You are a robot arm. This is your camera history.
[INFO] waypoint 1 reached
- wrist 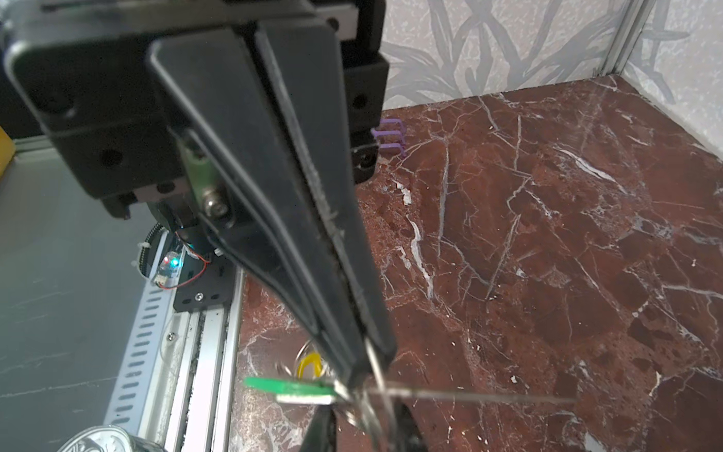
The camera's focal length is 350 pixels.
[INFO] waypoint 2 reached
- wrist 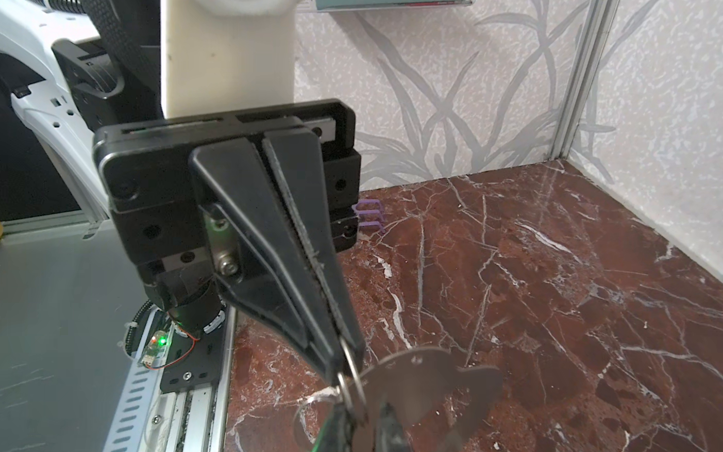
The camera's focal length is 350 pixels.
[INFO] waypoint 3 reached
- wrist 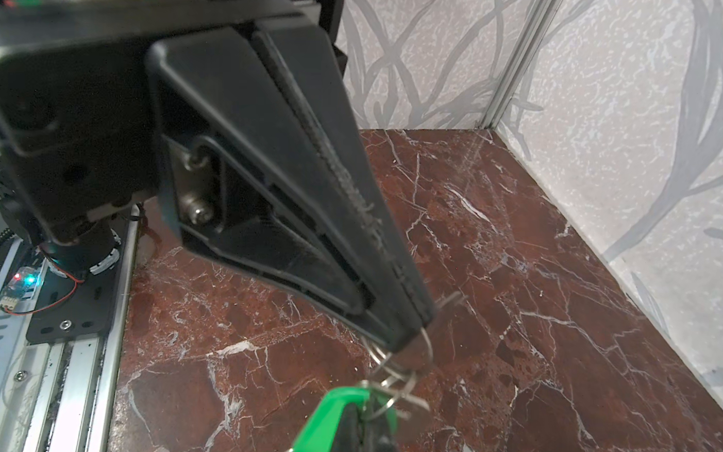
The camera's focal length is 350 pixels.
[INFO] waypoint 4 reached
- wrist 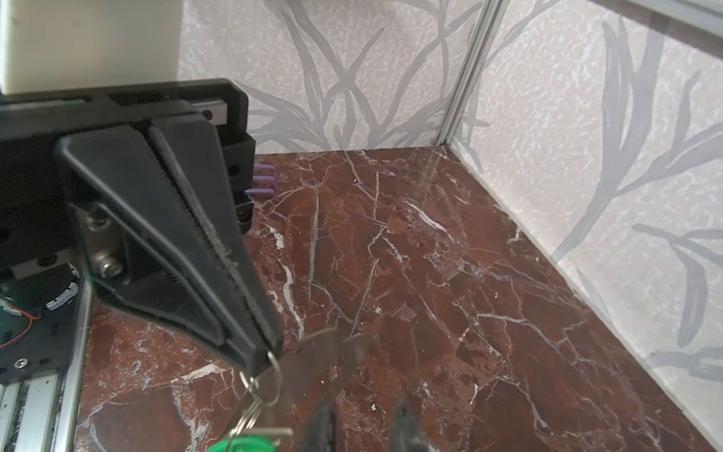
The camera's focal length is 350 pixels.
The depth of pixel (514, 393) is 17.9 inches.
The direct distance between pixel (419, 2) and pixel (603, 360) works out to 26.1 inches.
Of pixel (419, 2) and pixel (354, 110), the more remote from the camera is pixel (354, 110).
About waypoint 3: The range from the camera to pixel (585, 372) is 18.0 inches.
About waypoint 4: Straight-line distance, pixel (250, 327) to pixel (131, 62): 3.7 inches.
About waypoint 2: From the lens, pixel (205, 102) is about 5.6 inches away.
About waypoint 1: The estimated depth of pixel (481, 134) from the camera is 23.6 inches.
